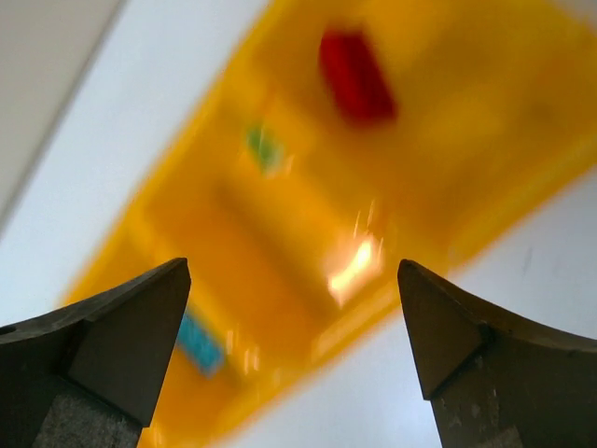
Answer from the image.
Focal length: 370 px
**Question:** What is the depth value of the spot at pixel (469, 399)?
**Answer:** About 8.4 cm from the camera.

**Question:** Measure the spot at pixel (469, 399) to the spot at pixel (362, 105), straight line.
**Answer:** Estimated: 18.8 cm.

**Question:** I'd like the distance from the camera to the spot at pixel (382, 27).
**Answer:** About 23.5 cm from the camera.

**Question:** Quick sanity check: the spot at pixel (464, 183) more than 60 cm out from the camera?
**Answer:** Nope.

